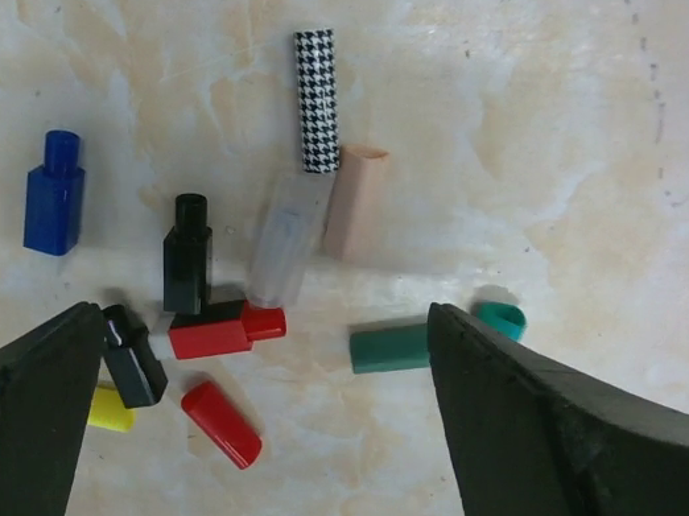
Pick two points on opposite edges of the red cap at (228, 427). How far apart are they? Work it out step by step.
Actual span ≈ 3.2 cm
Opposite edges: (192, 389), (255, 457)
Apparent span = sqrt((255 - 192)^2 + (457 - 389)^2) = 93 px
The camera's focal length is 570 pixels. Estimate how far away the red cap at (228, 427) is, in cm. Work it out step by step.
Distance from the camera = focal length * actual span / apparent span = 570 * 3.2 / 93 = 19.6 cm
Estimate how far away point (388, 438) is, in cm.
19.2
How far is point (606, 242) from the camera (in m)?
0.155
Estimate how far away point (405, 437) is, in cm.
19.1
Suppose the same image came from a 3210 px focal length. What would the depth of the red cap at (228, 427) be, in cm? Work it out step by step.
Distance from the camera = focal length * actual span / apparent span = 3210 * 3.2 / 93 = 110.5 cm
